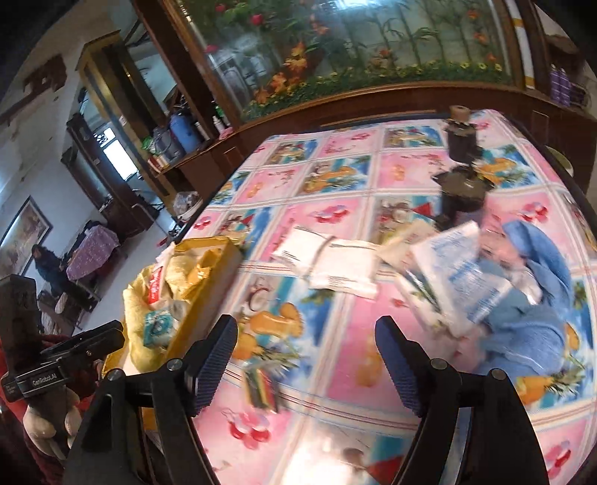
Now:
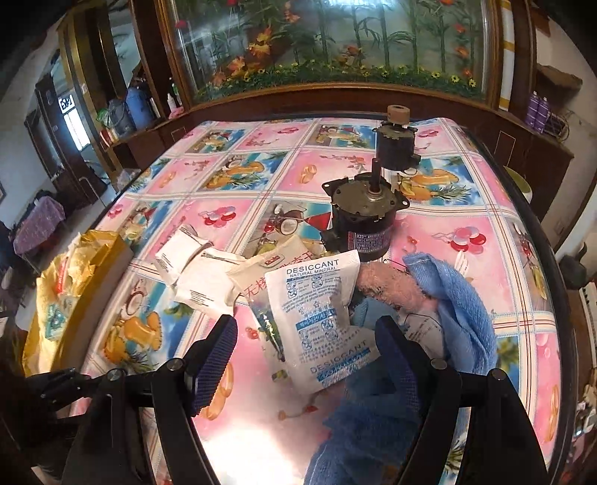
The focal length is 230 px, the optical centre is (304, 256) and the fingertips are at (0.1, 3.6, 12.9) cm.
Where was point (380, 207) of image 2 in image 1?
[478, 190]
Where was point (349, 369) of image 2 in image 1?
[489, 307]
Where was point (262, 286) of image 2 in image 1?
[412, 257]
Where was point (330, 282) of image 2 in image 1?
[463, 245]
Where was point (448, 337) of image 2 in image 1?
[541, 281]
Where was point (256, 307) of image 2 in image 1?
[410, 275]
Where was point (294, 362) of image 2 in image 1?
[449, 310]
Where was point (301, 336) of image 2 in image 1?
[456, 287]
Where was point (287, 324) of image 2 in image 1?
[441, 281]
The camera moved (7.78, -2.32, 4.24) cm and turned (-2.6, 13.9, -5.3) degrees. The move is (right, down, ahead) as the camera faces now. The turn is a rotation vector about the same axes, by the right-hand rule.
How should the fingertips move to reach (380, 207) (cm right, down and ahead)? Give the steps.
Match in image 1: (478, 190)
Lens distortion: too large to triangulate
Depth by eye ~ 17.8 cm
Right of the camera ~ 6.2 cm
Down from the camera ~ -4.0 cm
From the fingertips = (right, down, depth) - fingertips = (6.2, -4.0, 17.8) - (0.1, 3.6, 12.9) = (6.1, -7.6, 4.9) cm
Between the fingers? no
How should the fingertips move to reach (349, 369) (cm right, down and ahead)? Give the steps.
Match in image 1: (489, 307)
Lens distortion: too large to triangulate
Depth by eye ~ 12.4 cm
Right of the camera ~ 2.7 cm
Down from the camera ~ 6.7 cm
From the fingertips = (right, down, depth) - fingertips = (2.7, 6.7, 12.4) - (0.1, 3.6, 12.9) = (2.6, 3.1, -0.5) cm
Between the fingers? no
